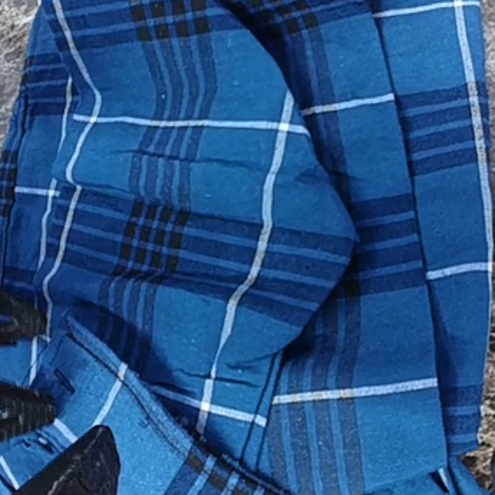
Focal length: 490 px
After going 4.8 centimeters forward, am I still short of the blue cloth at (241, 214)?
Yes
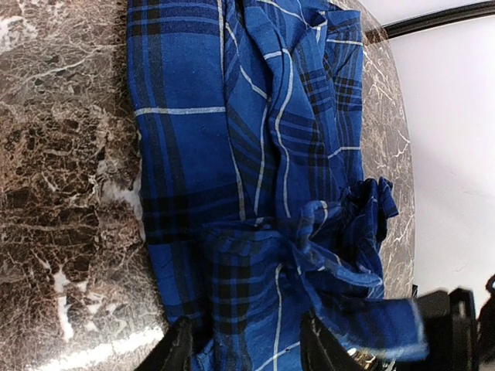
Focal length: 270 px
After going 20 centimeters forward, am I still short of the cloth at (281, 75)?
No
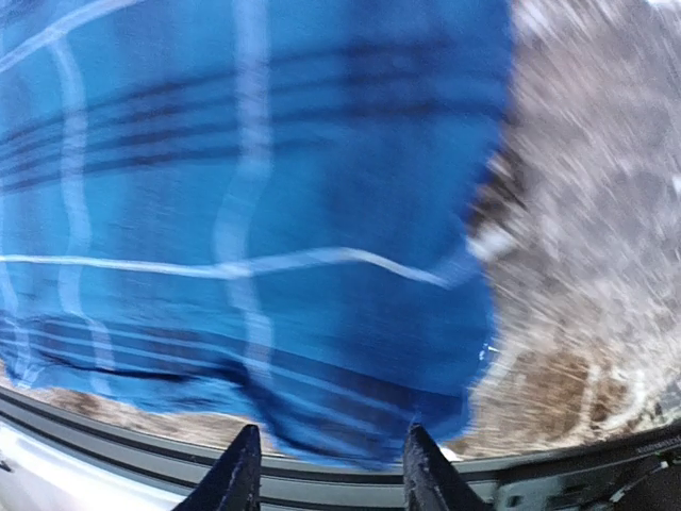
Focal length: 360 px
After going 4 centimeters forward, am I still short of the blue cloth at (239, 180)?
Yes
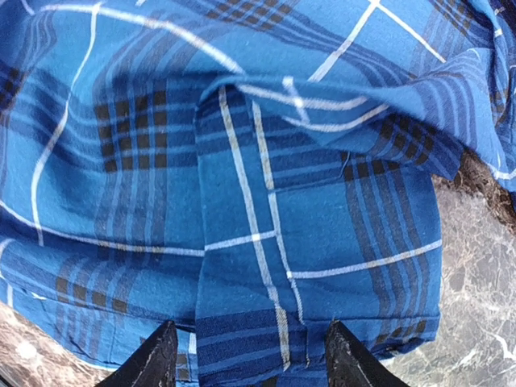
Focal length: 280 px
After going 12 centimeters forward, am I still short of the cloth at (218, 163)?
No
